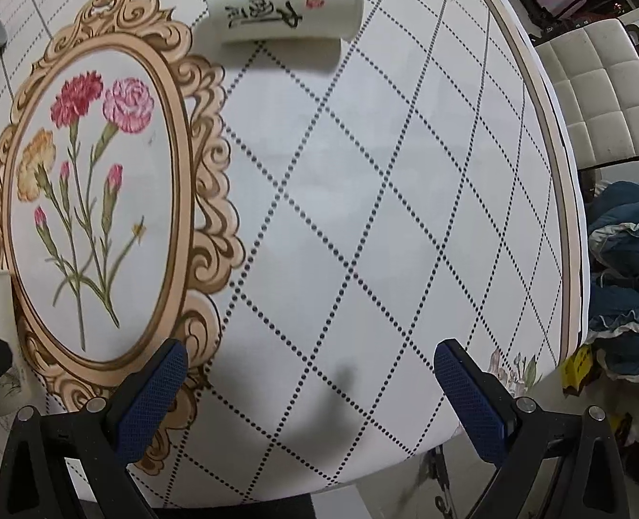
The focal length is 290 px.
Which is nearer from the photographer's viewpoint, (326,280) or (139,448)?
(139,448)

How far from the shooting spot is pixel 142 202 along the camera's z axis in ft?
0.493

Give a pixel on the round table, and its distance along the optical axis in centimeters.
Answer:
(409, 219), 18.8 centimeters

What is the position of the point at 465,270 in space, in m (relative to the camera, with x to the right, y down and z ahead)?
(0.109, 0.008, 0.200)

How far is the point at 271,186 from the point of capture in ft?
0.549

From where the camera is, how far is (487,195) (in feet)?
0.669

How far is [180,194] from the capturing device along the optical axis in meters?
0.155

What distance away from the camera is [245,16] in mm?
122

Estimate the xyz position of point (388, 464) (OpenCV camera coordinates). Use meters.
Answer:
(0.057, 0.166, 0.193)

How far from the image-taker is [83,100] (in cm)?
13.4

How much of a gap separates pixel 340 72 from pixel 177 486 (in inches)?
12.82

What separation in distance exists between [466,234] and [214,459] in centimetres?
24.3

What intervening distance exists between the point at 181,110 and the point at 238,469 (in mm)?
245

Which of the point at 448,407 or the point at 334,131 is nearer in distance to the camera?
the point at 334,131

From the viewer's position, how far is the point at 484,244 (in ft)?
0.670

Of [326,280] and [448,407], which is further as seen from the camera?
[448,407]

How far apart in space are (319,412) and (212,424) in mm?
72

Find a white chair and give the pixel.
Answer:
(600,90)

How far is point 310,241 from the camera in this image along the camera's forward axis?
0.173m
